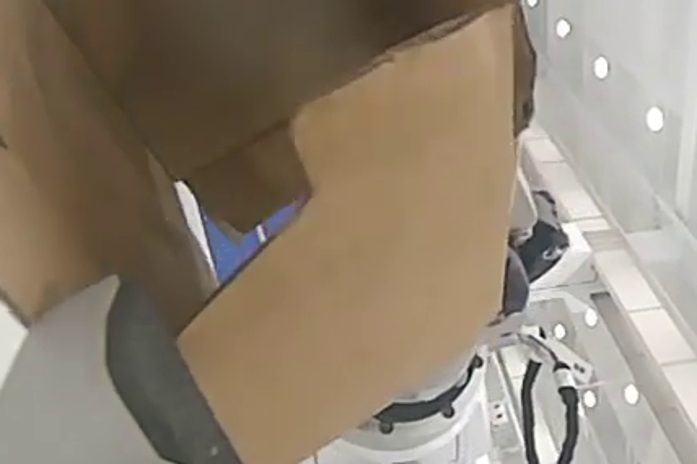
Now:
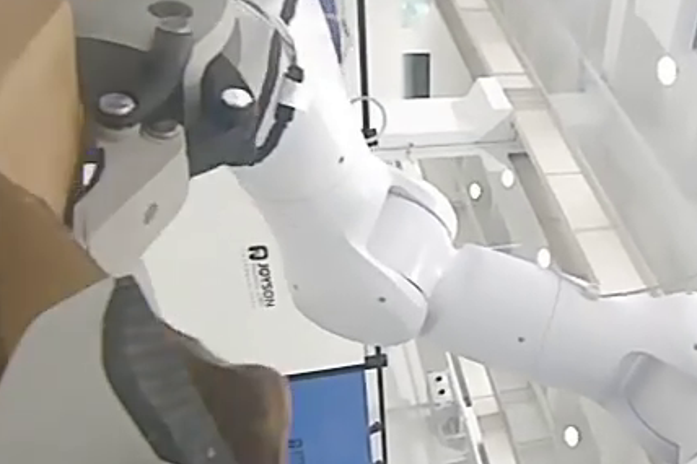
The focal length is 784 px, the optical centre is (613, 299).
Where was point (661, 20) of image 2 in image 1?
out of view
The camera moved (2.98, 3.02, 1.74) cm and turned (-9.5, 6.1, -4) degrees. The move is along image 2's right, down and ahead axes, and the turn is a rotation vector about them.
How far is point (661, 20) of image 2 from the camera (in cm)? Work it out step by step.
In image 1: out of view, so can't triangulate
Estimated depth: about 644.9 cm
